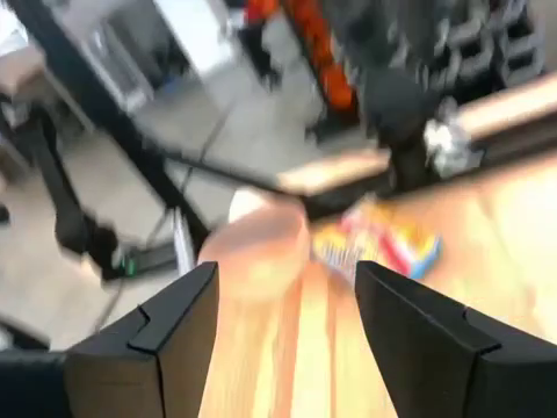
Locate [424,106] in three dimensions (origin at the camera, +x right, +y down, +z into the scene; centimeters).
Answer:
(17.8, -12.6, 47.5)

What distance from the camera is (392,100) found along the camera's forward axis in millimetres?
470

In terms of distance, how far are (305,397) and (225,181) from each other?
0.32 meters

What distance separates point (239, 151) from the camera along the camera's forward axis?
335.5 cm

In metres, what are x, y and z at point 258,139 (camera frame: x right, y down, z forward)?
(-0.190, -0.619, 3.366)

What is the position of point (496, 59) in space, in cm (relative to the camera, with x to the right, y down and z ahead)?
(105.0, -72.4, 189.2)

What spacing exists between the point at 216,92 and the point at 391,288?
5.38m

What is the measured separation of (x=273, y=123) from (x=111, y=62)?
10.681ft

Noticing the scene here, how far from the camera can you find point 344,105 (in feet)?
8.53

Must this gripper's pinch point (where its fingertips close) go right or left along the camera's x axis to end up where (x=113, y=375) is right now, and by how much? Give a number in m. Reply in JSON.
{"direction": "left", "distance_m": 0.021}

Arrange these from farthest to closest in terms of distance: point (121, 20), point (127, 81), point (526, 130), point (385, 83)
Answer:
1. point (127, 81)
2. point (121, 20)
3. point (526, 130)
4. point (385, 83)

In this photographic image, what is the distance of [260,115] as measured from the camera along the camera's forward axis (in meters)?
3.85

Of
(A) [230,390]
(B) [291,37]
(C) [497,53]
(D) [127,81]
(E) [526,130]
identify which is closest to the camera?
(A) [230,390]

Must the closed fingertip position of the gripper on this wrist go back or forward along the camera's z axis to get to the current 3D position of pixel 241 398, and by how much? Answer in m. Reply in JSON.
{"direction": "forward", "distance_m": 0.302}

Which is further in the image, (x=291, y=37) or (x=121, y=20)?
(x=121, y=20)

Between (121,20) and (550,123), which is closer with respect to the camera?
(550,123)

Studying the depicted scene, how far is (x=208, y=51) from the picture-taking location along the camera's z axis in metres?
5.16

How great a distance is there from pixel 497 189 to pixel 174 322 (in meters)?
0.51

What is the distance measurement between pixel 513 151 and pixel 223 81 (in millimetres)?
5238

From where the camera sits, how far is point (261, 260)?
1.828 ft

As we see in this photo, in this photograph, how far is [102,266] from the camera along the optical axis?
734mm

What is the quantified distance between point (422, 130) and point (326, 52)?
209.9 cm

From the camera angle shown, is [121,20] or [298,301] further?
[121,20]

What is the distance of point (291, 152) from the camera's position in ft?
9.32

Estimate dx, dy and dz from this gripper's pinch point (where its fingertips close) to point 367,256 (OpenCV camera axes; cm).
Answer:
(10.0, 3.6, 33.5)

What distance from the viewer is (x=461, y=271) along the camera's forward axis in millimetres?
416

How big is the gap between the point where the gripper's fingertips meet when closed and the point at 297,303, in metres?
0.39
